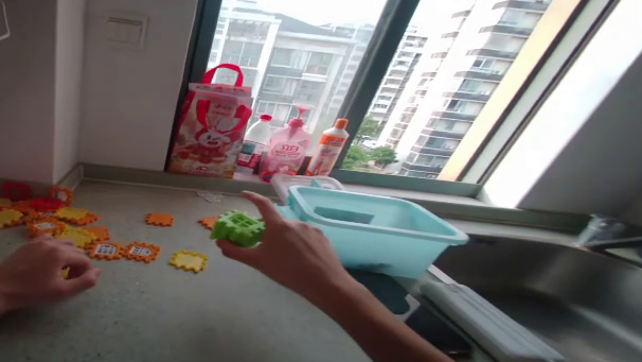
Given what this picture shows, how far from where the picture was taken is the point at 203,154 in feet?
2.454

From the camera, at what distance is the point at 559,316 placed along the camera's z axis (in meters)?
1.102

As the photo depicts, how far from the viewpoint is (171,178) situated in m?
0.756

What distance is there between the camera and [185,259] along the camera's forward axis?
0.485 meters

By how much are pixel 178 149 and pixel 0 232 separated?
0.447 metres

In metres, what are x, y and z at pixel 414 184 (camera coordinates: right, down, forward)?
(0.265, 0.012, 1.288)

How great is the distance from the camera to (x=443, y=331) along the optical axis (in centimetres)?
54.8

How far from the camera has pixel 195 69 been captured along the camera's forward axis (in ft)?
2.448

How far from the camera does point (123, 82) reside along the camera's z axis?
0.591 metres

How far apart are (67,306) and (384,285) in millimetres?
551

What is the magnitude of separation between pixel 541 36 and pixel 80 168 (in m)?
1.272

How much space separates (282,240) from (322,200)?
0.351m

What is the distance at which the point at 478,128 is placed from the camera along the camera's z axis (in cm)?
132.8

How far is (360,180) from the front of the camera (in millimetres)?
1194

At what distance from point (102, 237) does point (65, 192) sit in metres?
0.167

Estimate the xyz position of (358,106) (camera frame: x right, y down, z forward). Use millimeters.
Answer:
(86, -249, 952)

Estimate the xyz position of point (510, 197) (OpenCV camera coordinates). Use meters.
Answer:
(0.453, 0.054, 1.188)

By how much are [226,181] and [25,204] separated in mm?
474
